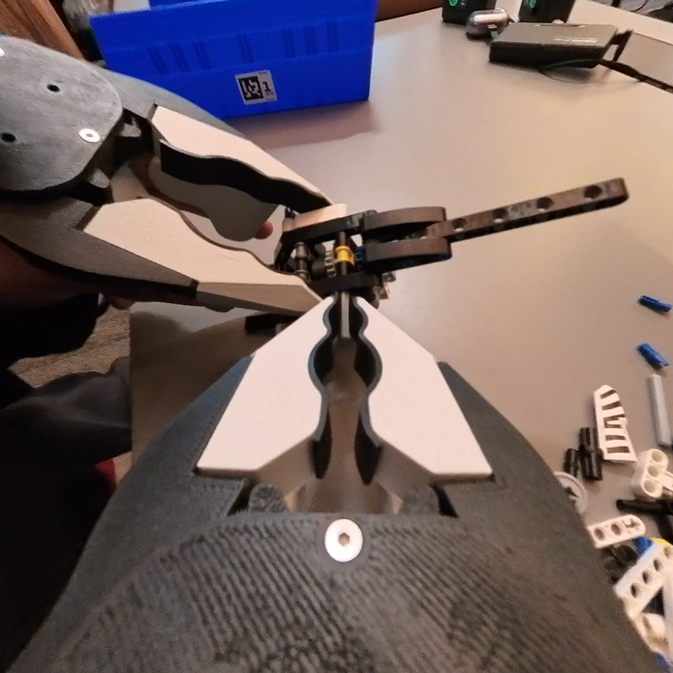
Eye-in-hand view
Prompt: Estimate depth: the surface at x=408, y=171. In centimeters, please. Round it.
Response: 29 cm

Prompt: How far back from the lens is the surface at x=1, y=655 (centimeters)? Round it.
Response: 14 cm

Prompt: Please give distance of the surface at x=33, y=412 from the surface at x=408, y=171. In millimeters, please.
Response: 396 mm

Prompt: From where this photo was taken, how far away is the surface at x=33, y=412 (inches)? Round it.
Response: 11 in

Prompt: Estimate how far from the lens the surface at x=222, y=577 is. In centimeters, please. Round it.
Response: 5 cm

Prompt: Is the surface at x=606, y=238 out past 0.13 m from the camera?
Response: yes

